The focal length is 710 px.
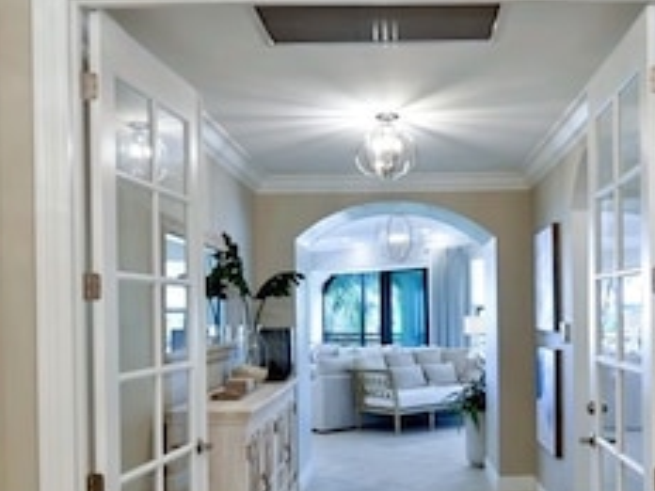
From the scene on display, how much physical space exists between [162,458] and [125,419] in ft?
0.87

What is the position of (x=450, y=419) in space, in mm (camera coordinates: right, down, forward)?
(1625, 2264, 8884)

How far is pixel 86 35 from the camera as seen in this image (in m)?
2.25

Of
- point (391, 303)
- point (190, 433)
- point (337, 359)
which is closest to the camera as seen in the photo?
point (190, 433)

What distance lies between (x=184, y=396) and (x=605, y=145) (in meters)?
1.83

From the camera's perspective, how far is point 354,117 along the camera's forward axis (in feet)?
13.3

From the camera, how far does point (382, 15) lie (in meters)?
2.69

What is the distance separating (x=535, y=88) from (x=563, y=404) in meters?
1.97

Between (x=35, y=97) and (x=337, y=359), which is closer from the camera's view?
(x=35, y=97)

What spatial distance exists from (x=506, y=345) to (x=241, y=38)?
3.32 meters

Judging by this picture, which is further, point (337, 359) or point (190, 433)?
point (337, 359)

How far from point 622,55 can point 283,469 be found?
3.20 meters

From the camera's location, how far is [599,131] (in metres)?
2.61

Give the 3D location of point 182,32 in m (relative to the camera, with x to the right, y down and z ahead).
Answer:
(-0.53, -0.80, 2.95)

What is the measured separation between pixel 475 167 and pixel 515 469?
2311mm

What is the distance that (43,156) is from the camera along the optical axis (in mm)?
2123

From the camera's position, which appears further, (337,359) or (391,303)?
(391,303)

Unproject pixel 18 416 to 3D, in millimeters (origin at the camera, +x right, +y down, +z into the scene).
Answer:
(-836, 486, 2051)

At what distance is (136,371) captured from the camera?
7.86ft

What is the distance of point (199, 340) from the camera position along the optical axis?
9.59ft

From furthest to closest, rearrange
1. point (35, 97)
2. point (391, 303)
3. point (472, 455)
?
point (391, 303)
point (472, 455)
point (35, 97)

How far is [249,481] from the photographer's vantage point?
135 inches

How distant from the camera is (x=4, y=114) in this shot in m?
2.16
